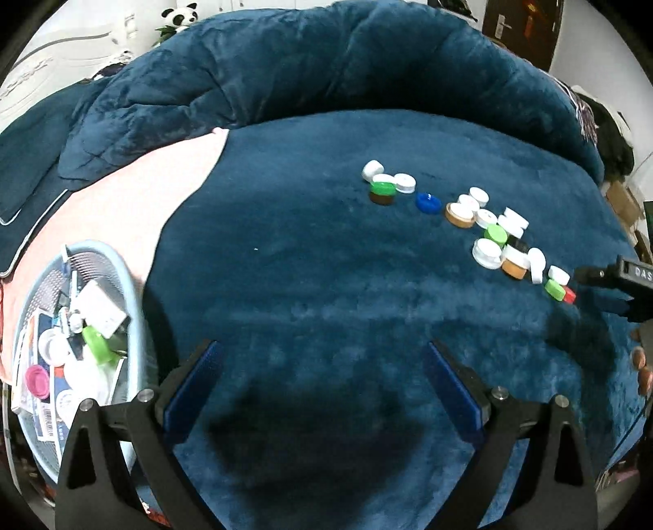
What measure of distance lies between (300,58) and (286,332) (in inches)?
17.74

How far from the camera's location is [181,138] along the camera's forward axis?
1.343ft

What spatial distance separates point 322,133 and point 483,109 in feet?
1.219

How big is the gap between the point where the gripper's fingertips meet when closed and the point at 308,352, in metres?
0.066

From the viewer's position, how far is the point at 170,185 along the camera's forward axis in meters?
0.319

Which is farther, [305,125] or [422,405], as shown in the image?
[305,125]

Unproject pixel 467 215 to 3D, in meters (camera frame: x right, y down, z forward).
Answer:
(0.164, -0.064, 0.251)

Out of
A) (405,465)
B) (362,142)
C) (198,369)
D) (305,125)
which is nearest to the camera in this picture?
(198,369)

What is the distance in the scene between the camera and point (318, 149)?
0.353m

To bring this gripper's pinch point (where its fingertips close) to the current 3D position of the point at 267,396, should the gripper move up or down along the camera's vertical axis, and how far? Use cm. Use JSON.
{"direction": "down", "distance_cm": 6.1}

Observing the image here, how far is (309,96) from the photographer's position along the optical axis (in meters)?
0.385

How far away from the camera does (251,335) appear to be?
7.71 inches

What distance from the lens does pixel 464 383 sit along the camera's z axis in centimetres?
7.2

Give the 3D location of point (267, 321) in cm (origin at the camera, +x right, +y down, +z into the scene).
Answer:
(-4.8, 4.3, 20.2)

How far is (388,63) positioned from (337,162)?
0.251 m

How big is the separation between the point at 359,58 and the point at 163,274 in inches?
18.40

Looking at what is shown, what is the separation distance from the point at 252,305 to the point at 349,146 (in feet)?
0.936

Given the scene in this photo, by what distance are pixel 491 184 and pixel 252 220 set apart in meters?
0.350

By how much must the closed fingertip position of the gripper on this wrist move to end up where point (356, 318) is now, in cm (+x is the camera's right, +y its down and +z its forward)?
(2.6, 0.4, 7.2)

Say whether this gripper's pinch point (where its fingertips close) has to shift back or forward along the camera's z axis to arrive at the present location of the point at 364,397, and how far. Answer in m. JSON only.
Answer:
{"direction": "forward", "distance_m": 0.038}

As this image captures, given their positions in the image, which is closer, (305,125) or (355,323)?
(355,323)

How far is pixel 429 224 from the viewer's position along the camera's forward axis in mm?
256

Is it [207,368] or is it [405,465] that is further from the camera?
[405,465]

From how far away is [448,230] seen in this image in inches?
9.90

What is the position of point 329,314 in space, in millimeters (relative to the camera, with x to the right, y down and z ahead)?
(4, 37, 204)

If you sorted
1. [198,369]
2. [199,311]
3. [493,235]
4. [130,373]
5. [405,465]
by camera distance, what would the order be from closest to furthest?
[198,369]
[130,373]
[405,465]
[199,311]
[493,235]

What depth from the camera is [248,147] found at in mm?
372
